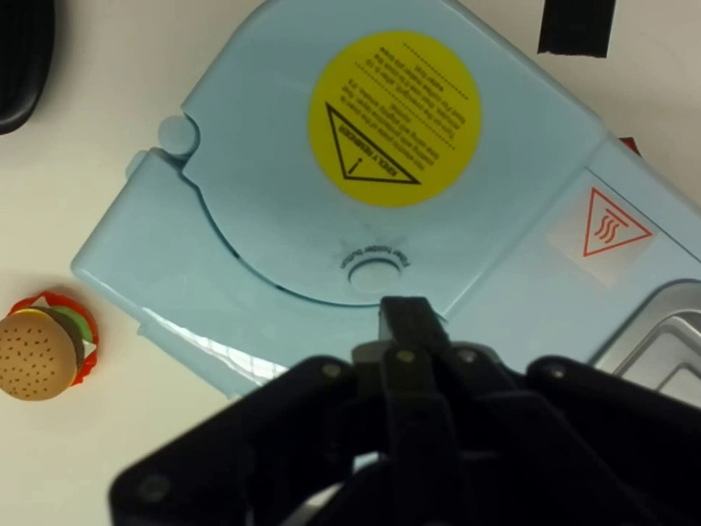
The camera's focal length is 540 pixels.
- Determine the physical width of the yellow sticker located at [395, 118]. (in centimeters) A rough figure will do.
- 7 cm
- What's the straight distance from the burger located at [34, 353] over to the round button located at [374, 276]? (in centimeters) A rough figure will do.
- 29 cm
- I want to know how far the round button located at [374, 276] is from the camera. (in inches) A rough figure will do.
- 9 in
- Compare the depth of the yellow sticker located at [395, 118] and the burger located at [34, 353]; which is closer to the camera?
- The yellow sticker
